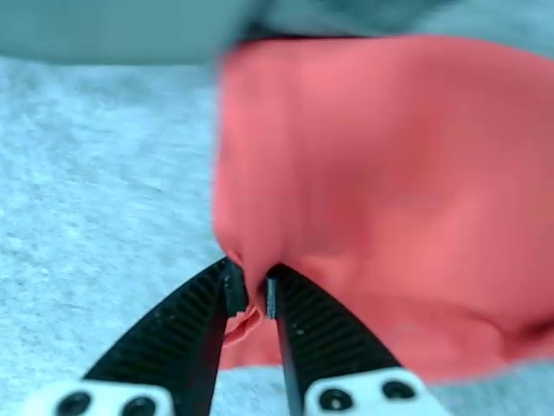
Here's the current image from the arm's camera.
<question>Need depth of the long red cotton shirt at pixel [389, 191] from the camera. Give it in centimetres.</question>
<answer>around 14.6 cm</answer>
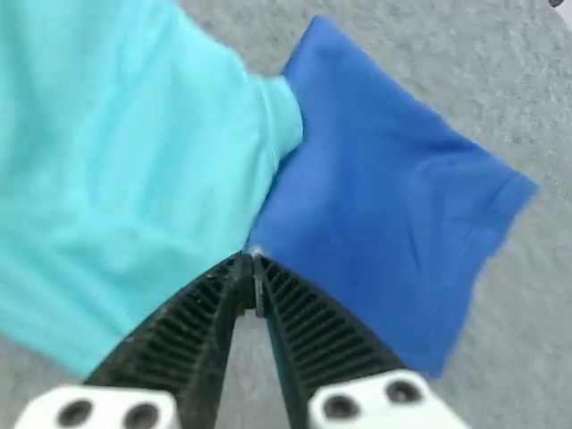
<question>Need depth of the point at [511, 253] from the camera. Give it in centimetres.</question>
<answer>around 33.0 cm</answer>
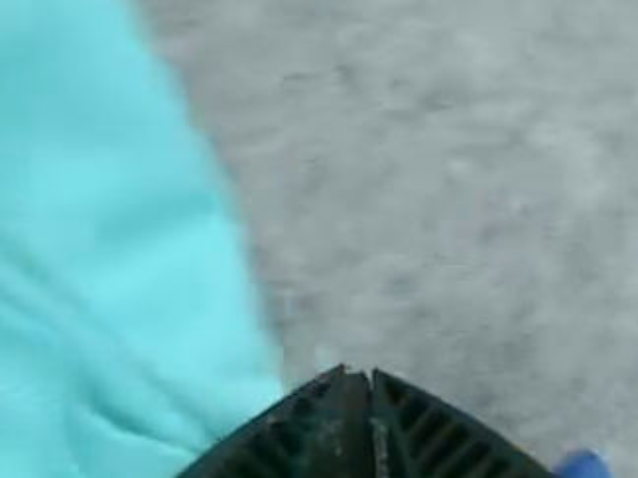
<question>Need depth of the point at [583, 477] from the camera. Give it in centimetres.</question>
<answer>around 18.0 cm</answer>
